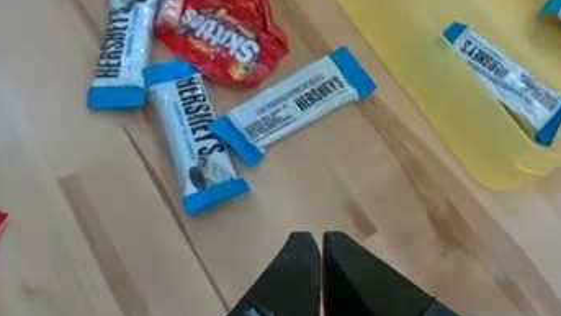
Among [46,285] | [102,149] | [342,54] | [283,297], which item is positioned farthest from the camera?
[342,54]

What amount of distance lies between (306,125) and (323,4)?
92 millimetres

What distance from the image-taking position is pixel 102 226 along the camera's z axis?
273 mm

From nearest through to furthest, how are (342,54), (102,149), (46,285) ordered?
(46,285) → (102,149) → (342,54)

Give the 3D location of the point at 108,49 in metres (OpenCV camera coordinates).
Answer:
(-0.099, -0.062, 0.308)

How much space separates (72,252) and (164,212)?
4.9cm

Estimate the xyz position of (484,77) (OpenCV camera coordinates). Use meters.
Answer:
(0.116, -0.046, 0.304)

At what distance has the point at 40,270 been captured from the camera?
0.858 ft

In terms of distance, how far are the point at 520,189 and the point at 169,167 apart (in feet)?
0.630

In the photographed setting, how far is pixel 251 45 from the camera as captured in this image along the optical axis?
313 mm

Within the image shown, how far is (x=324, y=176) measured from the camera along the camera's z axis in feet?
0.951

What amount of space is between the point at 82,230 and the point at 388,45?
0.636 ft

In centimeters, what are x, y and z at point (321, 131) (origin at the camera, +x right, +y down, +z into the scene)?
(2.3, -1.5, 30.1)

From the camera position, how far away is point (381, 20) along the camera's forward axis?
0.299 meters

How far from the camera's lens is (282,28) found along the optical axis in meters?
0.331

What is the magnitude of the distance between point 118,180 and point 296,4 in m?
0.156

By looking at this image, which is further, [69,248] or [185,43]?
[185,43]

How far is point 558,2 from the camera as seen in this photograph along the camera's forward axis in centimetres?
33.5

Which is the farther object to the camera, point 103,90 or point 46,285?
point 103,90

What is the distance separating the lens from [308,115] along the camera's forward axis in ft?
0.964

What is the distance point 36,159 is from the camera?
28.7 centimetres
